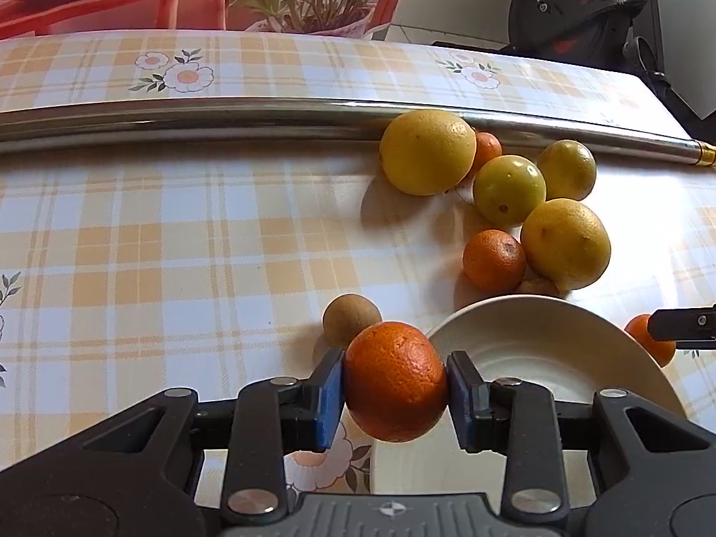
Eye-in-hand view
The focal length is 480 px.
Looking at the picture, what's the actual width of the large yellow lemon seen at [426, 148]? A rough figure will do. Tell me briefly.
2 inches or so.
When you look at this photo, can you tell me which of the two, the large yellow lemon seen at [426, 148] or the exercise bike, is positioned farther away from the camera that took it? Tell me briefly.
I think the exercise bike.
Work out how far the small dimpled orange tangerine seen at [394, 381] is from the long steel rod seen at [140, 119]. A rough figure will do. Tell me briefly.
9 inches or so.
